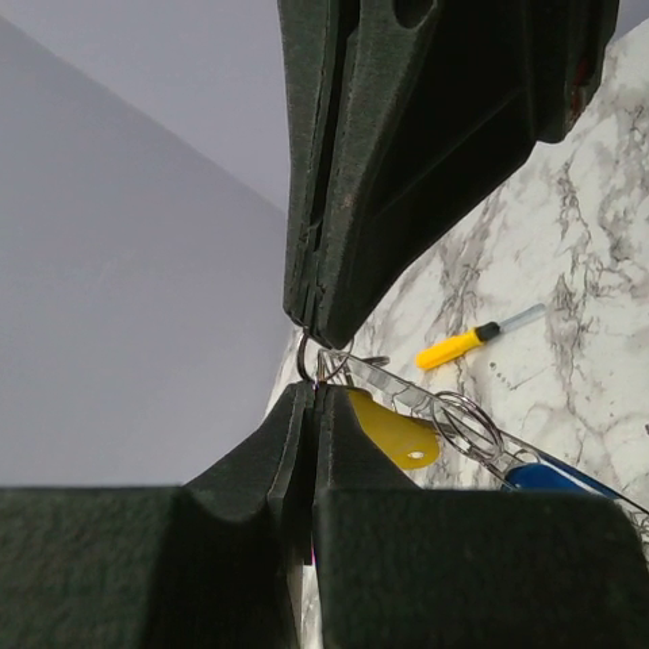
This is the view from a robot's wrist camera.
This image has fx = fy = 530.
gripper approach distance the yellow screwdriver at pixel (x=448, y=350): 23.3cm
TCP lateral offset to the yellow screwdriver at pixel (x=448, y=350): 10.9cm right
